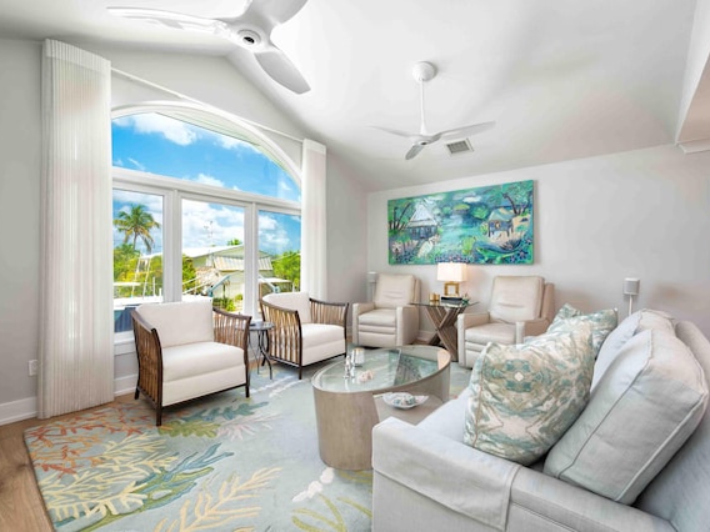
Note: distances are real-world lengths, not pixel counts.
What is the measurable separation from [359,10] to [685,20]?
2349 millimetres

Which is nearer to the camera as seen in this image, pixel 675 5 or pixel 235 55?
pixel 675 5

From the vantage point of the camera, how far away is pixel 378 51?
3.09 m

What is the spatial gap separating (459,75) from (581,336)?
291 centimetres

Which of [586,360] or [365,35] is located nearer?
[586,360]

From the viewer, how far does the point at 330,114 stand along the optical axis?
4113mm

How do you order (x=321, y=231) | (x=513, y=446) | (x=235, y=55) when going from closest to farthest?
(x=513, y=446) < (x=235, y=55) < (x=321, y=231)

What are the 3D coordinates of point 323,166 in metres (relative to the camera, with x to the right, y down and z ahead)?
(-0.44, -1.38, 4.70)

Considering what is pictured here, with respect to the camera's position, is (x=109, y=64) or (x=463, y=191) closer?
(x=109, y=64)

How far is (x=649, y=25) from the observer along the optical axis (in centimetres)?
241

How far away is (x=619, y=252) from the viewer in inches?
144

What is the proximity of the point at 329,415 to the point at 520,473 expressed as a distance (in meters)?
1.19

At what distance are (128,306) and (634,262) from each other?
517 cm

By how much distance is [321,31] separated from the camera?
3.03m

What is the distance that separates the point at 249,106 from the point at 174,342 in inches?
107

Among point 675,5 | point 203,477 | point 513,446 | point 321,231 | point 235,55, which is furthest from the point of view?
point 321,231

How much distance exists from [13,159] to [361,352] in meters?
2.94

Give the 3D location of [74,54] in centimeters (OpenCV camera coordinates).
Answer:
(-216, -164, 266)

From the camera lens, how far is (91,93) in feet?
8.98

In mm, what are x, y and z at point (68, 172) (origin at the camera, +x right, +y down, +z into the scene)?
(-2178, -709, 2618)

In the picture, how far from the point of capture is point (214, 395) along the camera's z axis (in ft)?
9.70

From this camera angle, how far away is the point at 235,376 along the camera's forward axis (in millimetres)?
2805

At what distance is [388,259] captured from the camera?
5430 mm
